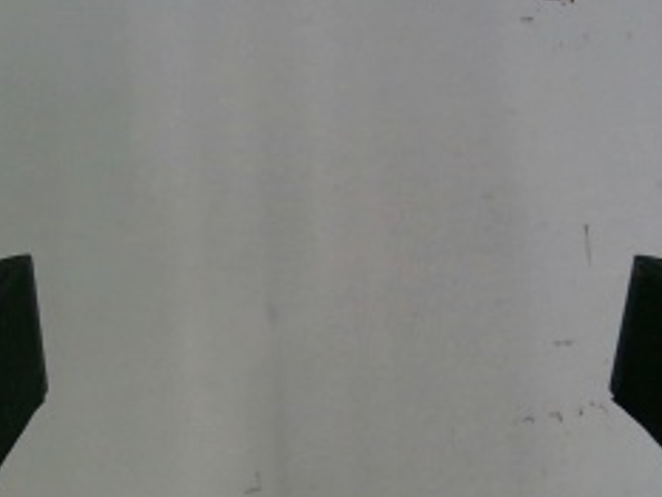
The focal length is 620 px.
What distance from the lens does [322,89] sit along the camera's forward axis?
9.27 inches

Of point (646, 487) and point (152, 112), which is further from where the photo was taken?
point (646, 487)

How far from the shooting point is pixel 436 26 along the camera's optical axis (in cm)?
24.3

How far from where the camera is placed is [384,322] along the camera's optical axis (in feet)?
0.773

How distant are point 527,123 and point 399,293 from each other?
8.3 centimetres

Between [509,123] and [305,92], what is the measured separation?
0.080 m

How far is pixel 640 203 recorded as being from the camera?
25.2 cm

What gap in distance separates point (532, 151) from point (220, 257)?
5.00 inches

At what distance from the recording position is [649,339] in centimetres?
9.6

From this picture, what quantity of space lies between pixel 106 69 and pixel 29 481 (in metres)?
0.154

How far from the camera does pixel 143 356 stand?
8.75 inches

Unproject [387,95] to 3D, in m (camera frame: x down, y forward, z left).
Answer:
(-0.059, 0.239, -0.021)

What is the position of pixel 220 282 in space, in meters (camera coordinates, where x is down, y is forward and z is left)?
(0.013, 0.227, 0.041)

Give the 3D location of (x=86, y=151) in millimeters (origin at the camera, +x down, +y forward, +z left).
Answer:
(-36, 222, 91)

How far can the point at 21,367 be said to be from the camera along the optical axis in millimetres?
84

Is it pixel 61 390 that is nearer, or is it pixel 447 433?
pixel 61 390

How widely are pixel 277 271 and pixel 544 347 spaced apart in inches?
4.18

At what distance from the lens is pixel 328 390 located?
232 millimetres

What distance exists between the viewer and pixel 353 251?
0.771ft

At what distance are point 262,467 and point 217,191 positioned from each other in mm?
104

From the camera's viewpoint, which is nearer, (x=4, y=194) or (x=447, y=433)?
(x=4, y=194)
